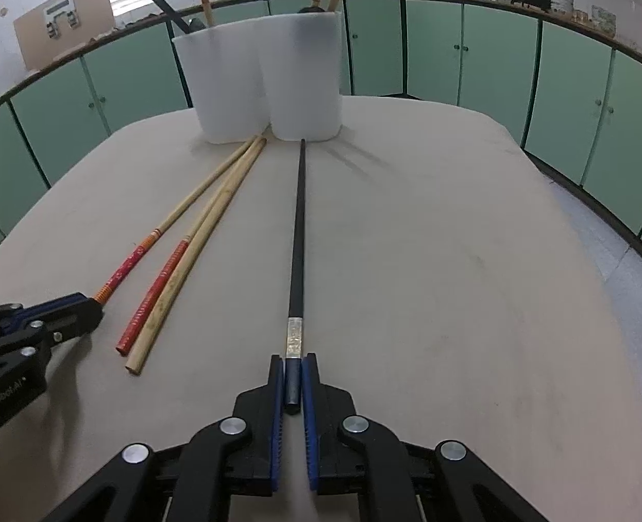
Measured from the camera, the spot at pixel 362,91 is 176.0cm away.
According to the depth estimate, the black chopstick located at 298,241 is 17.5cm from the camera.
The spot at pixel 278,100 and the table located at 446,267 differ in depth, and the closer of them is the table located at 446,267.
